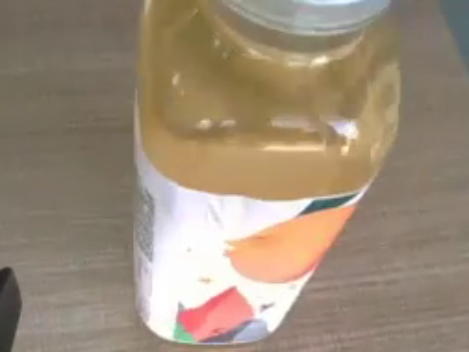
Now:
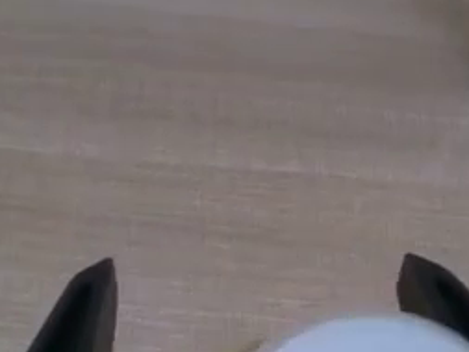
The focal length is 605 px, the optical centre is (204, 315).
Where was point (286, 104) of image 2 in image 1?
hidden
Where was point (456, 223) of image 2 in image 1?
hidden
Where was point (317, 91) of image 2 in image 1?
hidden
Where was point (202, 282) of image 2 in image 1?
hidden
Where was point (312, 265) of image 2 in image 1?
hidden
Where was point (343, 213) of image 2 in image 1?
hidden
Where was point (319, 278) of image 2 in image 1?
hidden
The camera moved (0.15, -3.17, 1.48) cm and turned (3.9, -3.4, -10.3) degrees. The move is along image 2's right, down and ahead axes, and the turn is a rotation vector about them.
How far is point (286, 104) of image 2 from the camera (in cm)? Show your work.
Same point in image 1: hidden, so can't triangulate
Estimated depth ≈ 31.9 cm
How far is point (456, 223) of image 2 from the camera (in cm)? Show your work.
Same point in image 1: hidden, so can't triangulate
Estimated depth ≈ 29.8 cm
